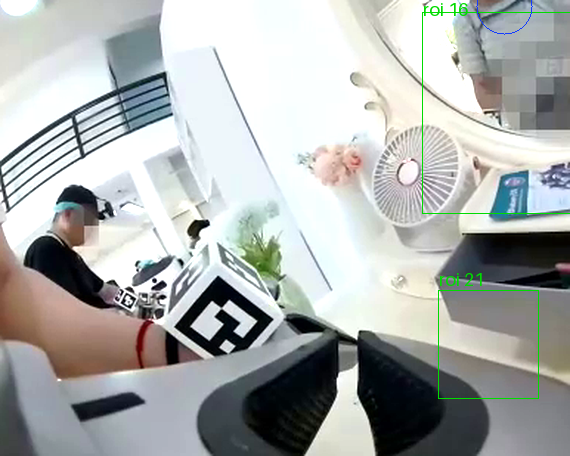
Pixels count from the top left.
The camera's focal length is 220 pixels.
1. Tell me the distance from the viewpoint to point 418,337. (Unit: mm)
I'd say 264 mm.
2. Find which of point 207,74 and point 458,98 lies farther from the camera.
My answer is point 207,74.
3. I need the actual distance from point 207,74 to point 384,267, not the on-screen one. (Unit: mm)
That's roughly 1168 mm.
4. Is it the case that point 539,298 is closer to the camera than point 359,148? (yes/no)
Yes.
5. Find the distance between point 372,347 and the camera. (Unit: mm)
Point 372,347 sits about 83 mm away.
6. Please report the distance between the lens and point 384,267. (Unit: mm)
It's about 392 mm away.
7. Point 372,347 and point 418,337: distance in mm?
Somewhere around 259 mm.
